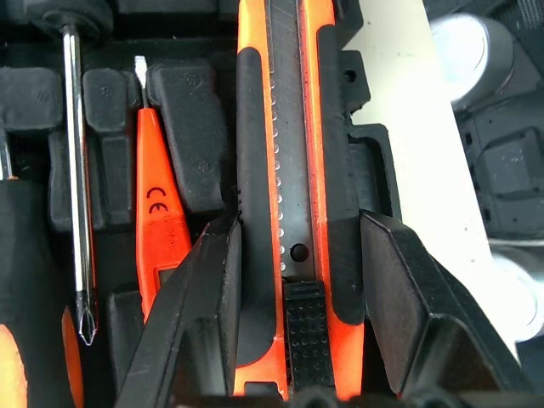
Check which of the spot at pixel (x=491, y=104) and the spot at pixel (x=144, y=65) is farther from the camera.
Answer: The spot at pixel (x=491, y=104)
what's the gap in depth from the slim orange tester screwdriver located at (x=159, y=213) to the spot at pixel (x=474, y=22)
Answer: Approximately 7.7 inches
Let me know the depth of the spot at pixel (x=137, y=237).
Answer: Approximately 3.8 inches
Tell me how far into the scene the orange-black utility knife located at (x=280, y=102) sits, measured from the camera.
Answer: Approximately 4.1 inches
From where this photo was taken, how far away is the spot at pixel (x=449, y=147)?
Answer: Approximately 6.0 inches
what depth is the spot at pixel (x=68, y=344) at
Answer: Approximately 3.6 inches
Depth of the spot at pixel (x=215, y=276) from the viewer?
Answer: Approximately 2.9 inches
